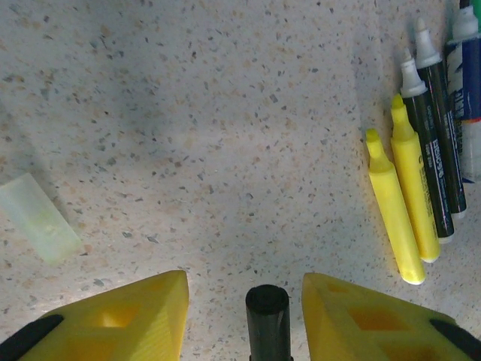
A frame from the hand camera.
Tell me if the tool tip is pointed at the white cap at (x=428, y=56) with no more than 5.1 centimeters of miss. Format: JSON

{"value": false}

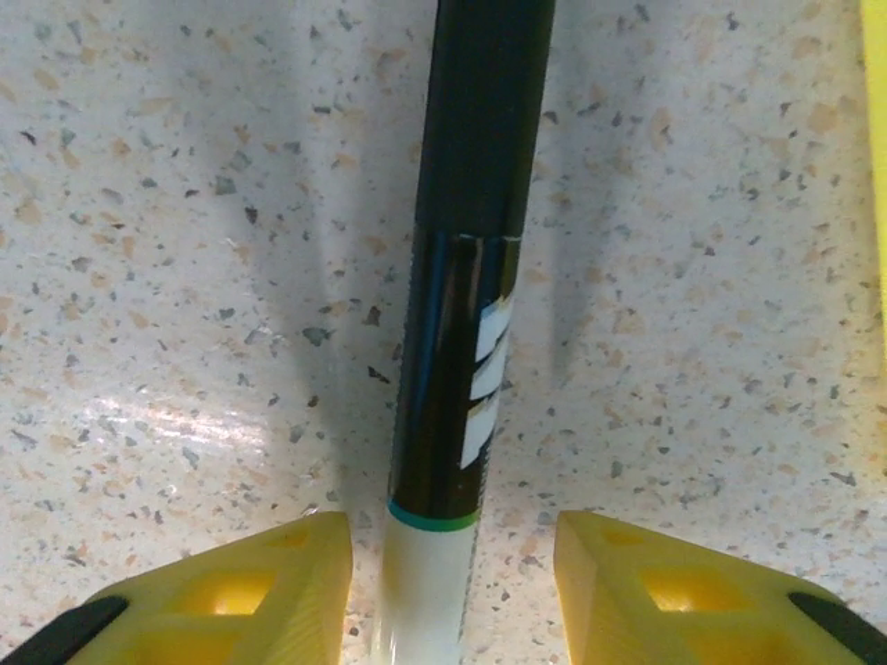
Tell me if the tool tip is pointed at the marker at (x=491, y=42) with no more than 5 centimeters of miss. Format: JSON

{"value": false}

